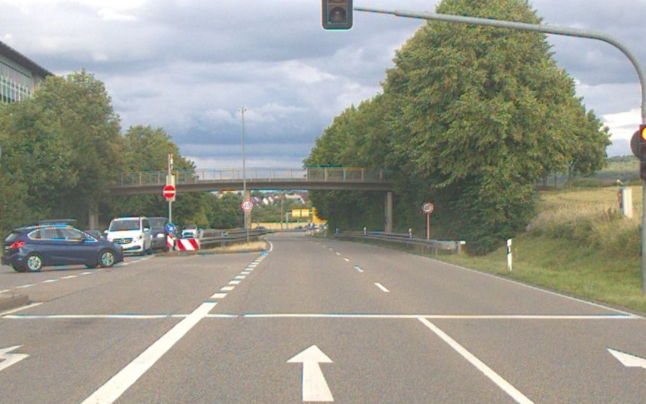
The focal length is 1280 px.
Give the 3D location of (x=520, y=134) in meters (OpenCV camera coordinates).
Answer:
(9.71, -3.19, 62.90)

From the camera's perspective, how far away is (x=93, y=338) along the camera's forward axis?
16.9m

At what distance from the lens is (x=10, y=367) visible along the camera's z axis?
526 inches

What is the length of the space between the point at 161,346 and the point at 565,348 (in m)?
4.91

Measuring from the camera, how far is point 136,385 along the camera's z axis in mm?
11875

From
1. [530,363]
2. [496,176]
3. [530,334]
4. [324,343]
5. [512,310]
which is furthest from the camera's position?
[496,176]

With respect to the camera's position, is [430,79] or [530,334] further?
[430,79]

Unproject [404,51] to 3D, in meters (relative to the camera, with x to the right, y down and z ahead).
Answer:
(4.54, -7.92, 70.96)

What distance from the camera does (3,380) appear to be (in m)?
12.2

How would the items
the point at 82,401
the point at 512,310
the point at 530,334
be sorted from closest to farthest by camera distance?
1. the point at 82,401
2. the point at 530,334
3. the point at 512,310

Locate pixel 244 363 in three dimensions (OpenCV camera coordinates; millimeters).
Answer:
(-831, 1641, 13580)

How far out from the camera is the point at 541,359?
14.2m

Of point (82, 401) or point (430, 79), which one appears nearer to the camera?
point (82, 401)

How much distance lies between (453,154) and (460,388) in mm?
52391

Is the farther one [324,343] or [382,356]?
[324,343]

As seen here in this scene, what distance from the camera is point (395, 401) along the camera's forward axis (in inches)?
425

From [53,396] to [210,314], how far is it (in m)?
9.93

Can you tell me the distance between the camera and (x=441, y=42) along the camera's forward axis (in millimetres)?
64463

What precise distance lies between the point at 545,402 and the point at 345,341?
218 inches

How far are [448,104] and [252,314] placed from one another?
45.0 meters

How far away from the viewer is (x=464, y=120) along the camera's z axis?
61858 millimetres

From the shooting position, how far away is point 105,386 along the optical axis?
38.1 ft

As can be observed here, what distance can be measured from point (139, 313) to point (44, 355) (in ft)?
21.6
